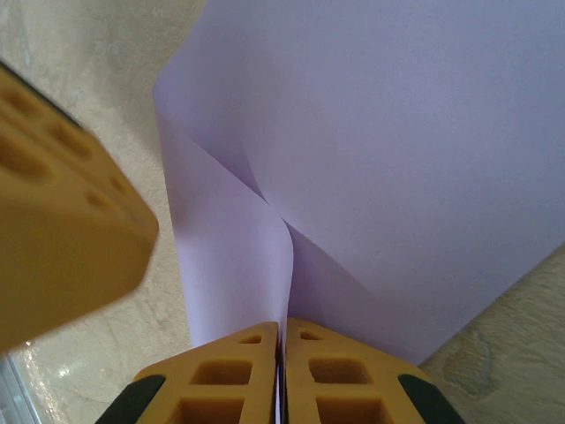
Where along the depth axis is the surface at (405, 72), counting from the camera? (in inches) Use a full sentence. The camera is separated from the surface at (405, 72) by 2.7 in.
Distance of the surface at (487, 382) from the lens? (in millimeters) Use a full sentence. The estimated depth of the surface at (487, 382) from the camera is 66 mm.
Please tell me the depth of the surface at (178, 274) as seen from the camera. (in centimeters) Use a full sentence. Seen from the camera, the surface at (178, 274) lies at a depth of 12.1 cm.
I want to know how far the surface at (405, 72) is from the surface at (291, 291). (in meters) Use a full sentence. Measured in 3D, the distance from the surface at (405, 72) to the surface at (291, 291) is 0.057 m.
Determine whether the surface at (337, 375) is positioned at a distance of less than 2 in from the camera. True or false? false
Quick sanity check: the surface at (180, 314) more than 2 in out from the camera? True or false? true
